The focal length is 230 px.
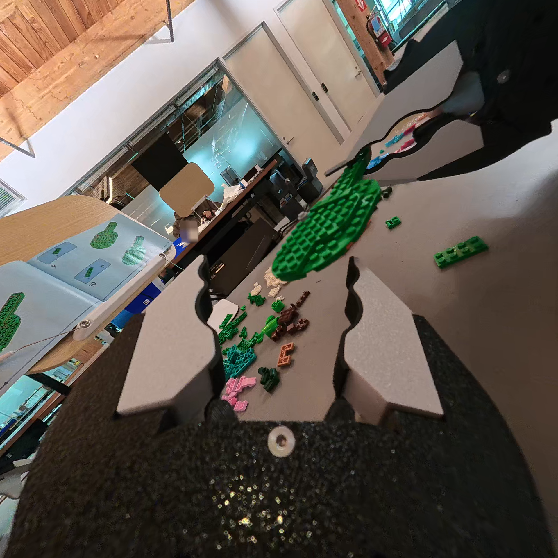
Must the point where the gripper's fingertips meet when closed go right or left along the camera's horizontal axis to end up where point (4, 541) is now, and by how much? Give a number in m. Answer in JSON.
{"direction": "left", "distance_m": 0.341}

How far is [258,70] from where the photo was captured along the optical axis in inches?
147.33

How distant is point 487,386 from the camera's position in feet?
0.380

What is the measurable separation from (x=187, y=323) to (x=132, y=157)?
442.3cm

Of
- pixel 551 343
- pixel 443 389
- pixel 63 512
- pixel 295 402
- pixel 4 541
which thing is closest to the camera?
pixel 63 512

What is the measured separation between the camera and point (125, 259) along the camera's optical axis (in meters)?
0.437

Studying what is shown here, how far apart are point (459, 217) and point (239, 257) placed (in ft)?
1.776

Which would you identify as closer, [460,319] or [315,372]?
[460,319]

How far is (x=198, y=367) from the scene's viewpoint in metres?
0.068

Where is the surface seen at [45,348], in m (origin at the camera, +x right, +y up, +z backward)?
(-0.297, -0.088, -0.298)

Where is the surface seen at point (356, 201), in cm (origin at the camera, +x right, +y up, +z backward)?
(4.2, 4.2, -12.7)

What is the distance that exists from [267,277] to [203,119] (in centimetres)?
424.1

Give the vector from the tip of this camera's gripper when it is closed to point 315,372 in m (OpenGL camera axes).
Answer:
(0.031, -0.095, -0.049)

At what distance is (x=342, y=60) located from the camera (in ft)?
13.686

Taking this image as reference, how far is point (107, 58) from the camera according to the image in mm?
2999

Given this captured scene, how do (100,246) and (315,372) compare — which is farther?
(100,246)

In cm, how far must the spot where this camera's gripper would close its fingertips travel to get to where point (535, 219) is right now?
17.7

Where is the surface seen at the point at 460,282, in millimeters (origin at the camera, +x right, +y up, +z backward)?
(128, -3, -165)

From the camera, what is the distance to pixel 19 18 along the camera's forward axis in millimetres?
2306

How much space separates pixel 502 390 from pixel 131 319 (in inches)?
6.54

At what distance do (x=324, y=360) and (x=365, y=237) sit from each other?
0.177m

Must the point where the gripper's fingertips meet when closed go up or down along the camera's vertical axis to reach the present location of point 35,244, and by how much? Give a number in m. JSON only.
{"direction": "up", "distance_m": 0.041}

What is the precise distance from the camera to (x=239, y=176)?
3.851 m

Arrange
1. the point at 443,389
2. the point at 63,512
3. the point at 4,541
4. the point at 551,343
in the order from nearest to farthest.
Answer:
the point at 63,512, the point at 443,389, the point at 551,343, the point at 4,541

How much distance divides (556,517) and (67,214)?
648mm

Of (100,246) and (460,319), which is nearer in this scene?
(460,319)

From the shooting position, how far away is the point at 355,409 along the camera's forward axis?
71 millimetres
